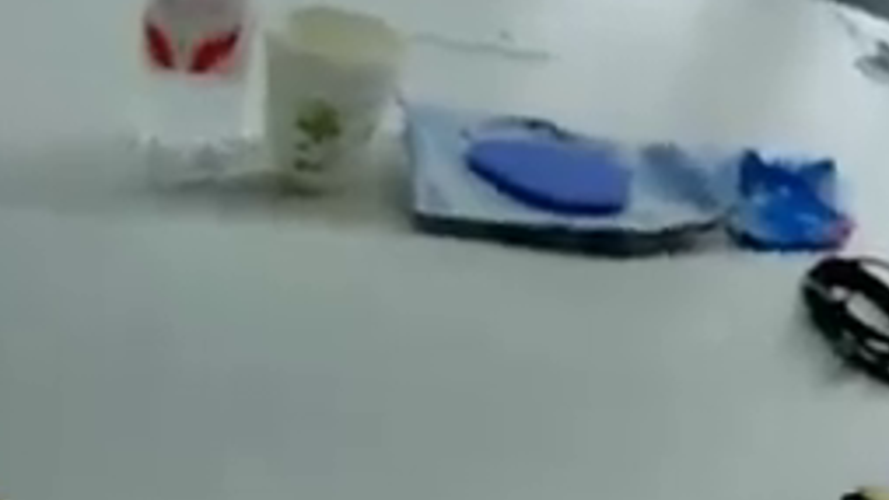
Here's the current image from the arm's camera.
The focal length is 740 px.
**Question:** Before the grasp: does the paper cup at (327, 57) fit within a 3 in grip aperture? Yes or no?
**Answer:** Yes

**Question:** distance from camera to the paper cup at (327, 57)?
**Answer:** 34.2 cm

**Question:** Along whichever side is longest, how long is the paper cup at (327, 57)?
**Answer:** 9.3 cm

